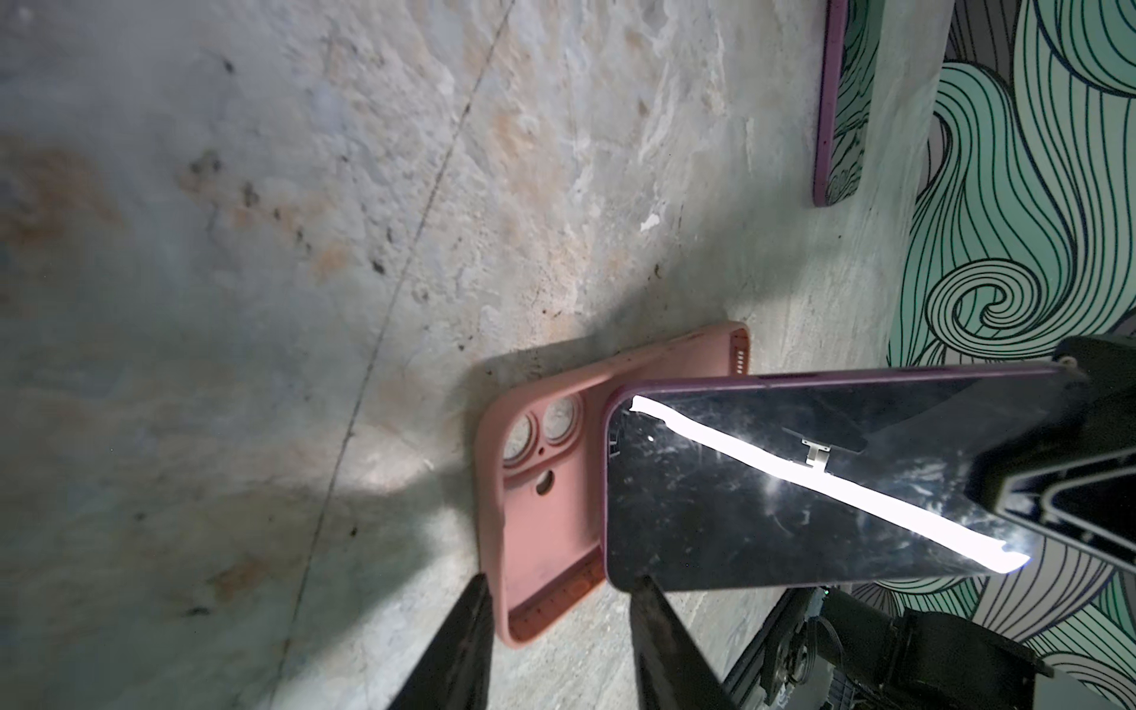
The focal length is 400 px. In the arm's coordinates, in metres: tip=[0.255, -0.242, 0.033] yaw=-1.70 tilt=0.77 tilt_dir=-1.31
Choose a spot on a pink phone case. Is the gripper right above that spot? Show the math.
Pink phone case: at (538, 511)
Going straight down, the gripper lands at: (504, 552)
Gap right in the picture ≈ 0.016 m
Gap up in the picture ≈ 0.003 m
Picture right, in the arm's axes = (cos(yaw), sin(yaw)) = (cos(-1.70), sin(-1.70)) = (-0.129, -0.992)
Picture up, in the arm's axes = (-sin(yaw), cos(yaw)) = (0.992, -0.129)
Move = gap right × picture right + gap up × picture up = 0.016 × (-0.129, -0.992) + 0.003 × (0.992, -0.129) = (0.001, -0.016) m
Goal = tip + move = (0.255, -0.242) + (0.001, -0.016) = (0.256, -0.258) m
Distance to move = √(0.001² + (-0.016)²) = 0.016 m
Lined up (within 0.02 m)? 0.016 < 0.02, so yes
